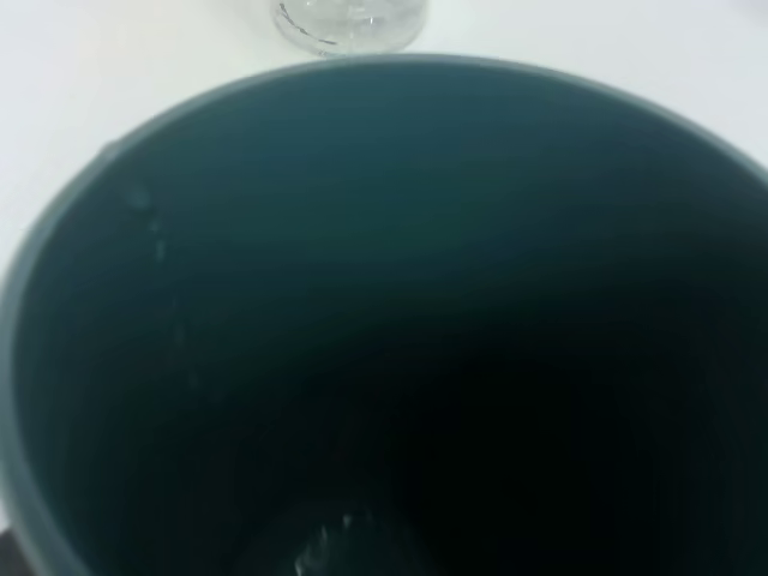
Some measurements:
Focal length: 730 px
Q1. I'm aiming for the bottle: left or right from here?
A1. With respect to the fingers, the bottle is located on the left.

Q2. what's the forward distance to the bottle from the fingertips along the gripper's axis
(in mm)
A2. The remaining forward travel before the fingers are even with the bottle is 207 mm.

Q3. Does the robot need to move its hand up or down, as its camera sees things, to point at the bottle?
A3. To be aimed dead at the bottle, I should move in my camera view up.

